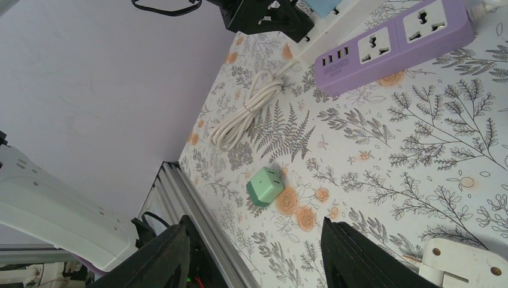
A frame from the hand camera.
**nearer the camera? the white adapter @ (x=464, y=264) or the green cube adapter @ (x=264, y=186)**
the white adapter

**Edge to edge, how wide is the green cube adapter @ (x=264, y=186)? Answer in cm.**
approx. 5.6 centimetres

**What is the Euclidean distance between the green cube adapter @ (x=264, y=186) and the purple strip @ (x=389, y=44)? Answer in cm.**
approx. 22.8 centimetres

